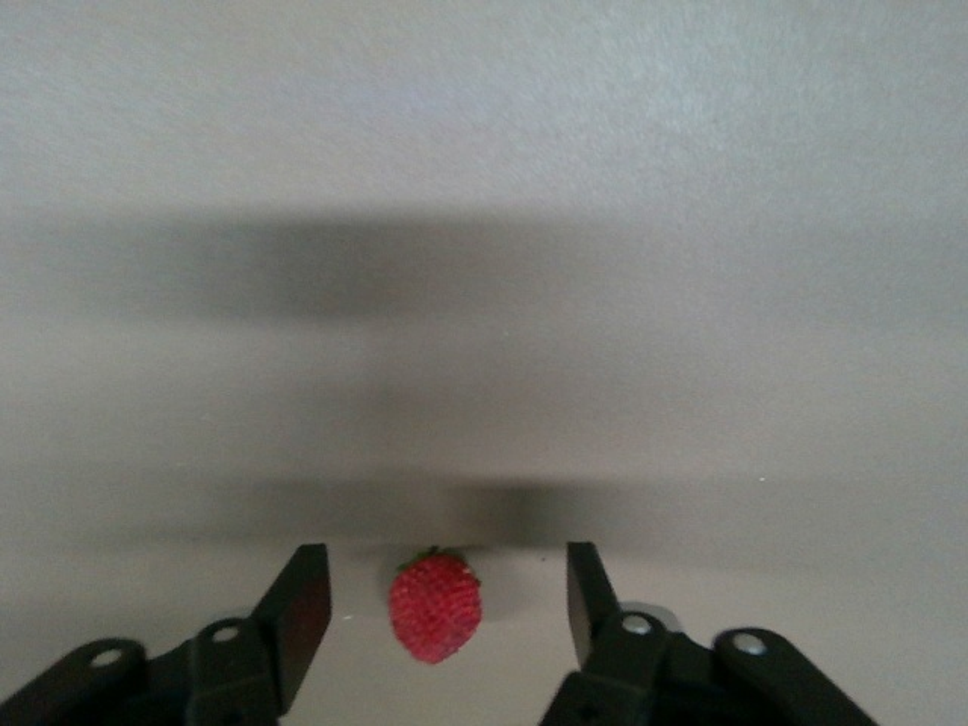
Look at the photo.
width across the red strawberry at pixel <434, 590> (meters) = 0.031
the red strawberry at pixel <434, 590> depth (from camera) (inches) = 7.4
